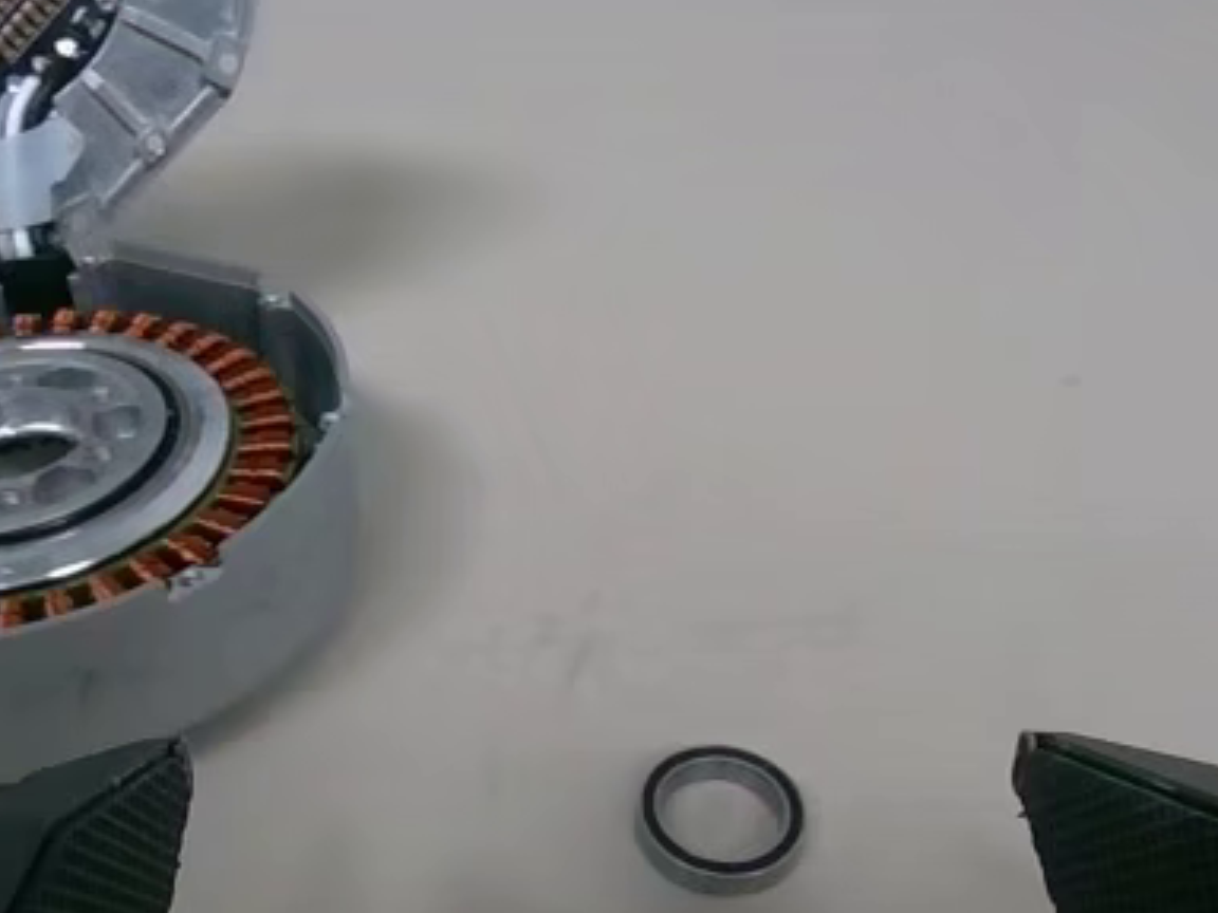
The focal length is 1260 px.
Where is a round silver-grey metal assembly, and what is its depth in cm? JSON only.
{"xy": [708, 765], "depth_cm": 15.4}
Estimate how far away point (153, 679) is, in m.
0.152
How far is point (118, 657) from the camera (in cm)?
14.7
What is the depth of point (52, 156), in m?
0.193
